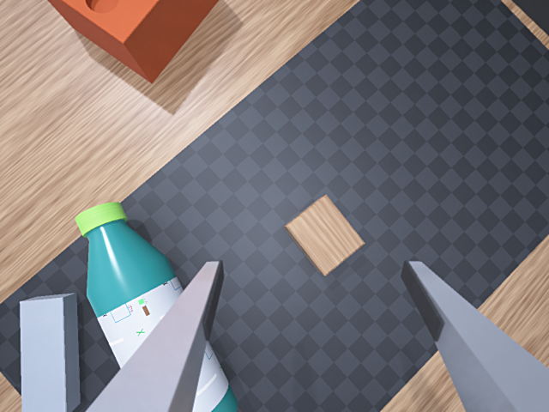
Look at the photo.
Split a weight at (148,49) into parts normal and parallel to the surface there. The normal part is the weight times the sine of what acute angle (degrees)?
0 degrees
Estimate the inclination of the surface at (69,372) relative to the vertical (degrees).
0 degrees
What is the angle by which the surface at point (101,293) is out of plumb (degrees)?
72 degrees
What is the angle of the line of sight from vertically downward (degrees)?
6 degrees
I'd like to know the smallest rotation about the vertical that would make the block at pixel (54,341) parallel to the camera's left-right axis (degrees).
85 degrees
